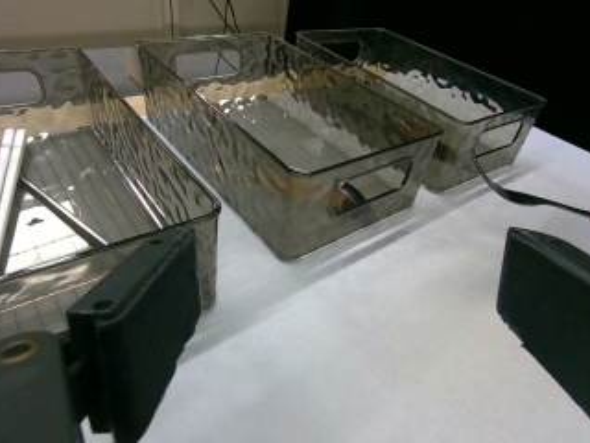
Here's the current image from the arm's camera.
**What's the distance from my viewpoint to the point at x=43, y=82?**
357 mm

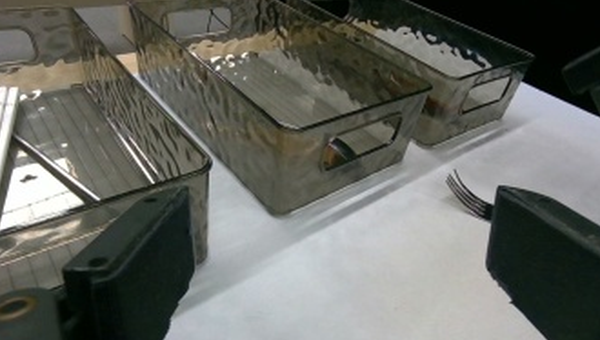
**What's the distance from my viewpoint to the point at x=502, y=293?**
259 mm

